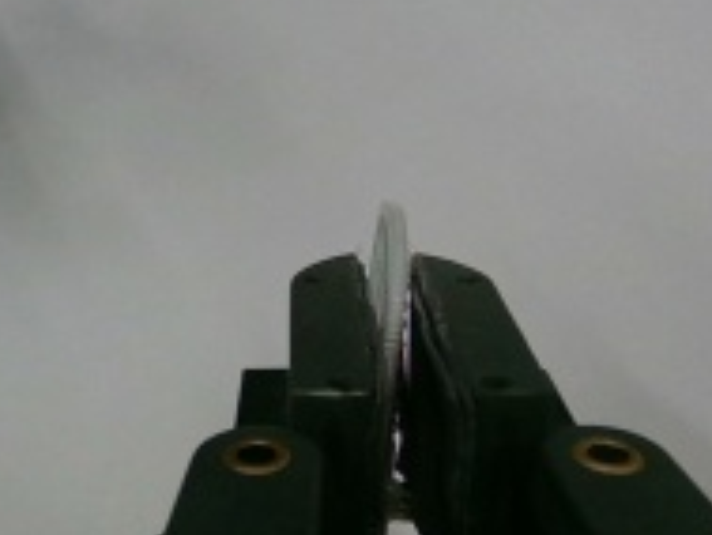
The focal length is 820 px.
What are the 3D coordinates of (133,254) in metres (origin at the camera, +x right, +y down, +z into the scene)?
(-0.054, -0.003, 0.197)

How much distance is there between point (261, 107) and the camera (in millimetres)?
231

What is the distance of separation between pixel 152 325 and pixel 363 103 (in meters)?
0.088

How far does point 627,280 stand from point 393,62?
0.100 m

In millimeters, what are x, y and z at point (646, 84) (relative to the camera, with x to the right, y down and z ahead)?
(75, -47, 217)

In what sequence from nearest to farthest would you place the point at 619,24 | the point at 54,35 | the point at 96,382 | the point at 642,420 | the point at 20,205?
the point at 642,420, the point at 96,382, the point at 20,205, the point at 619,24, the point at 54,35

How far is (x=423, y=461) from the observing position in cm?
8.5

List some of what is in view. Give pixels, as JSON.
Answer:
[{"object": "thin clear disc", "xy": [386, 235]}]

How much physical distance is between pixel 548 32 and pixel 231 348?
0.134 meters

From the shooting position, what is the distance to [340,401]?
2.88 inches

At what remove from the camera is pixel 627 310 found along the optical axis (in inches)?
6.64

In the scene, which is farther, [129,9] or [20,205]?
[129,9]

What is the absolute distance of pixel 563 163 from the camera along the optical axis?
20.1cm

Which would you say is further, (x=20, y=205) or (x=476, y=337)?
(x=20, y=205)

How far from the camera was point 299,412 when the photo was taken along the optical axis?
7.3 cm

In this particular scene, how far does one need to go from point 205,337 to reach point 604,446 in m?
0.120

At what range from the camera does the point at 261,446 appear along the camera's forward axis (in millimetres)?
68

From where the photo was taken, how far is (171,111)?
0.772 ft
